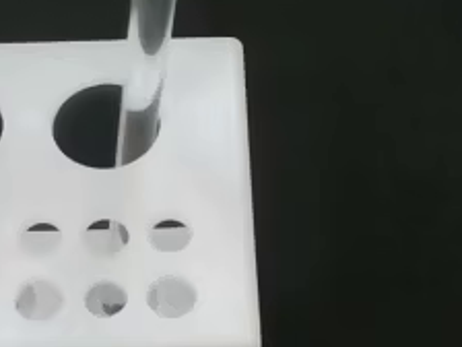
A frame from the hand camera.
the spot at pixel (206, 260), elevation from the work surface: 3.4 inches
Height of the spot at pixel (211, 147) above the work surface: 3.4 inches
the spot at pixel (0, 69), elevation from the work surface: 3.4 inches
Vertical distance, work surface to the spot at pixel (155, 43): 4.4 inches
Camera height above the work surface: 11.7 inches
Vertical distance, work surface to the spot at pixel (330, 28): 0.0 inches
